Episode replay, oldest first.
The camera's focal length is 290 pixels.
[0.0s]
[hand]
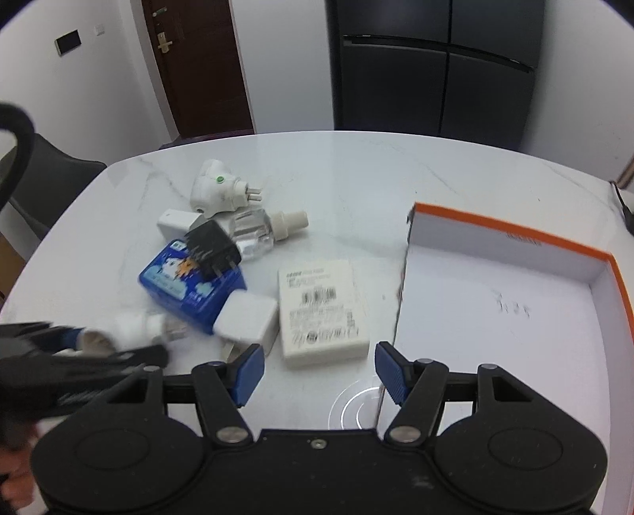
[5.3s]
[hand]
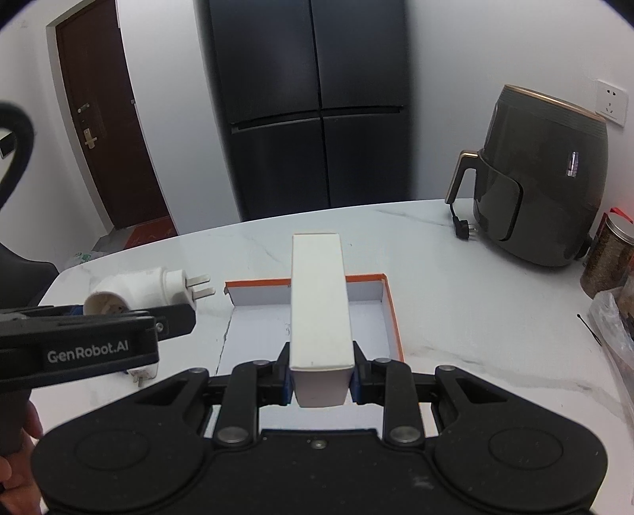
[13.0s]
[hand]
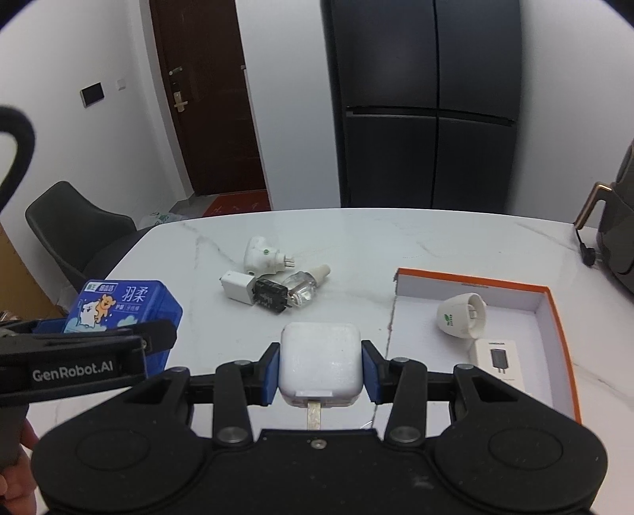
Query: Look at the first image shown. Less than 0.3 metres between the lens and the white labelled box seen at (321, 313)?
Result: yes
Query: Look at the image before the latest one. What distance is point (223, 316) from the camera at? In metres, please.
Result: 0.432 metres
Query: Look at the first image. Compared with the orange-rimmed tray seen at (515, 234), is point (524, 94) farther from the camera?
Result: yes
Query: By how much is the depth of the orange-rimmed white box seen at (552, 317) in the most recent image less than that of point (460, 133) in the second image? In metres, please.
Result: 0.619 metres
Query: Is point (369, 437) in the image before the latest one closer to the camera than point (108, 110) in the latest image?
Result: yes
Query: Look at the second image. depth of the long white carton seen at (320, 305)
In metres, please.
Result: 0.113 metres
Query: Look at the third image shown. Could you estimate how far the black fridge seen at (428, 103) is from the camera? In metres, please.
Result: 1.038 metres
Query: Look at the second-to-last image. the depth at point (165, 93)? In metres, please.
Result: 0.946 metres
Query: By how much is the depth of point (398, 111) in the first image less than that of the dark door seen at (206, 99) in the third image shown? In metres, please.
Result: 0.814 metres
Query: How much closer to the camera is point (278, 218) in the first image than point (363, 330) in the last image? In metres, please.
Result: 0.107 metres
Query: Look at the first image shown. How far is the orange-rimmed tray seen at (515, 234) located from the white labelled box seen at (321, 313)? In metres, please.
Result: 0.186 metres
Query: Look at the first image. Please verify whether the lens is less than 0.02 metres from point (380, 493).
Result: no
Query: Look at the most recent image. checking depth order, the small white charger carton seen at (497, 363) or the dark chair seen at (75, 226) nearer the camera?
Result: the small white charger carton
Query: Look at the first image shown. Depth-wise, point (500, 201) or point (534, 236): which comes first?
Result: point (534, 236)
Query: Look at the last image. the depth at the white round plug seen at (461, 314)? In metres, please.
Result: 0.306 metres
